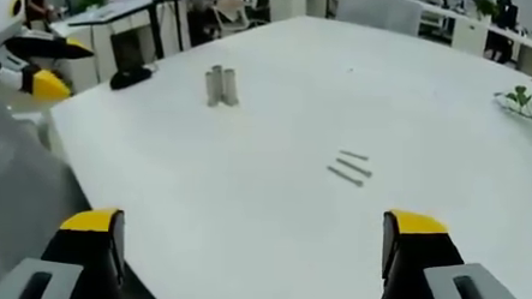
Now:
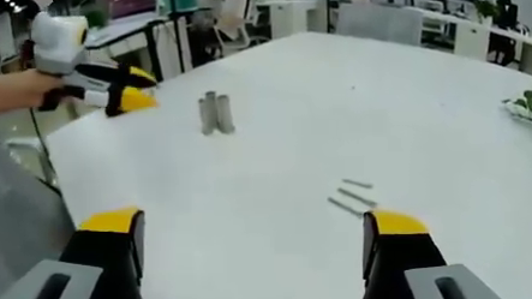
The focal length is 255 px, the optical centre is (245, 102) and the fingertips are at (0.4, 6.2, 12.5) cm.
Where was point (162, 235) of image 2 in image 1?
[168, 206]
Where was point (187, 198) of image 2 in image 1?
[193, 166]
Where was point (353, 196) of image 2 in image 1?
[351, 166]
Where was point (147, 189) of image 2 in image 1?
[153, 157]
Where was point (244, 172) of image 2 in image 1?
[248, 142]
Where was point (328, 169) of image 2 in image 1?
[327, 145]
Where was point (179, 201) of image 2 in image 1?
[183, 169]
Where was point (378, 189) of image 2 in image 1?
[374, 162]
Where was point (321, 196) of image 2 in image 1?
[321, 167]
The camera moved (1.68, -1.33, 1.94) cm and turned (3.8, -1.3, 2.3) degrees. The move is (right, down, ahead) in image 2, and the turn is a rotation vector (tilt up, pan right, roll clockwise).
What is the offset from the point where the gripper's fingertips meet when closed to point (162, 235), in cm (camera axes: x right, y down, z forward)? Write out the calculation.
Same point in image 1: (168, 206)
Lens distortion: too large to triangulate
Estimated depth ≈ 24.3 cm
Right of the camera ≈ -9.2 cm
Down from the camera ≈ 14.7 cm
Offset = (right, down, depth) − fingertips = (-9.2, 14.7, 24.3) − (0.4, 6.2, 12.5) = (-9.6, 8.5, 11.8) cm
Is that point where the fingertips would close? no
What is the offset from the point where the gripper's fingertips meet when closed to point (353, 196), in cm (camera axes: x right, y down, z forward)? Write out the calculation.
Same point in image 1: (351, 166)
Lens distortion: too large to triangulate
Estimated depth ≈ 27.1 cm
Right of the camera ≈ 12.9 cm
Down from the camera ≈ 11.2 cm
Offset = (right, down, depth) − fingertips = (12.9, 11.2, 27.1) − (0.4, 6.2, 12.5) = (12.5, 5.0, 14.6) cm
Is that point where the fingertips would close? no
